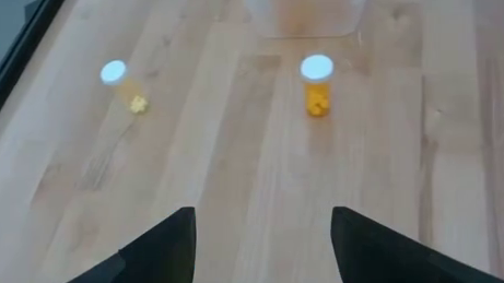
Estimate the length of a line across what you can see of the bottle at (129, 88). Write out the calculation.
Physical size ≈ 6.3 cm
Opposite edges: (106, 65), (147, 107)
Apparent size = √((147 − 106)² + (107 − 65)²) = 59 px
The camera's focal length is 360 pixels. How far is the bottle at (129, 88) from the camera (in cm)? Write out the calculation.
Depth = focal length × physical size / apparent size = 360 × 6.3 / 59 = 38.4 cm
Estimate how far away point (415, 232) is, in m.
0.28
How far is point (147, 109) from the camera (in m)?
0.39
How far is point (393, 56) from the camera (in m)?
0.35
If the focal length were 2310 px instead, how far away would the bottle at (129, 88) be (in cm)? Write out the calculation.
Depth = focal length × physical size / apparent size = 2310 × 6.3 / 59 = 246.7 cm
